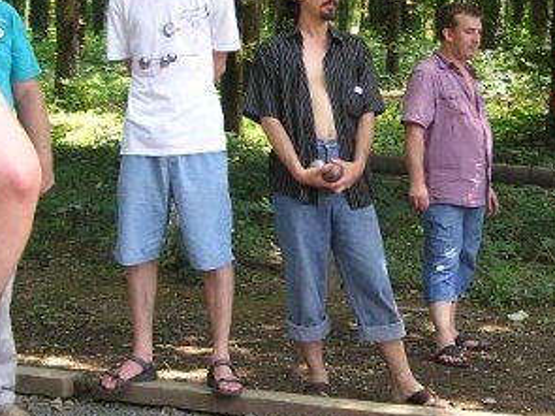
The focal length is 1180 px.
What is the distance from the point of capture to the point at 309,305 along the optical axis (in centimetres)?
530

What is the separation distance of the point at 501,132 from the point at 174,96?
1046cm

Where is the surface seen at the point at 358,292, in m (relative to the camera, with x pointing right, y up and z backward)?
(0.36, -0.38, -5.27)

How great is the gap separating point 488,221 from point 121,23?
5.35 m

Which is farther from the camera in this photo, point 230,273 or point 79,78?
point 79,78

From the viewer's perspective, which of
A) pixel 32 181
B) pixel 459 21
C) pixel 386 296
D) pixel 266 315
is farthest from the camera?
pixel 266 315

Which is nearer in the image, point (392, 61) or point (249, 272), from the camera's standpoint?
point (249, 272)

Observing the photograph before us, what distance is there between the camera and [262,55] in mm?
5236

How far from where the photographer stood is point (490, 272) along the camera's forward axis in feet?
28.0

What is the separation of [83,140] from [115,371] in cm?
1145

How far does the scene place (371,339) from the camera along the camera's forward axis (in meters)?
5.22

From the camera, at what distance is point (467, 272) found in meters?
6.57

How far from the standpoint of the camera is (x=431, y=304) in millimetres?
6336

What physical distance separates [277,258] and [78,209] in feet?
5.70

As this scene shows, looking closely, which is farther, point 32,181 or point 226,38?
point 226,38

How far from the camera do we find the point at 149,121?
5.21 m

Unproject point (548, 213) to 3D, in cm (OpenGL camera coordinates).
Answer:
(235, -5, -1010)

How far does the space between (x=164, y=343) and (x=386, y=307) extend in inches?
74.4

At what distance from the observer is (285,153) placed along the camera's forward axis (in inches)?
202

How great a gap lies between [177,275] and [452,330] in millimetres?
2532

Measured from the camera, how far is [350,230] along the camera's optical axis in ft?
17.2

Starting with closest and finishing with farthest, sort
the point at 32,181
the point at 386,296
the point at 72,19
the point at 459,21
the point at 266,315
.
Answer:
the point at 32,181 → the point at 386,296 → the point at 459,21 → the point at 266,315 → the point at 72,19

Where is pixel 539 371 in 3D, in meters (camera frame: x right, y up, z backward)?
(1.39, -0.87, -6.21)
